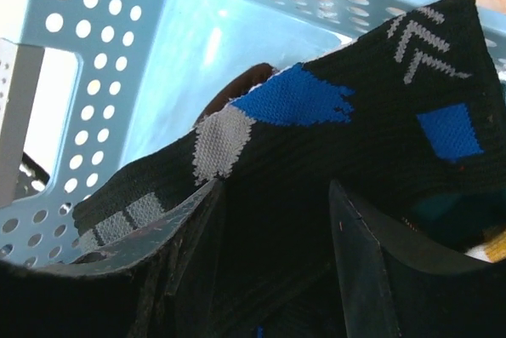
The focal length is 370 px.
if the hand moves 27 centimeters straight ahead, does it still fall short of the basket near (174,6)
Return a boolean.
false
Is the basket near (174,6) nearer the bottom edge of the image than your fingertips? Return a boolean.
False.
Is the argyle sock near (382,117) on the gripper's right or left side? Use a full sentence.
Aligning the TCP with the argyle sock near (382,117) requires a shift to the right.
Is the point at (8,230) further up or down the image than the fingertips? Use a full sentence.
The point at (8,230) is further down in the image.
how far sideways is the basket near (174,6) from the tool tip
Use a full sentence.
Measured left/right from the fingertips, the basket near (174,6) sits 6.3 centimeters to the left.
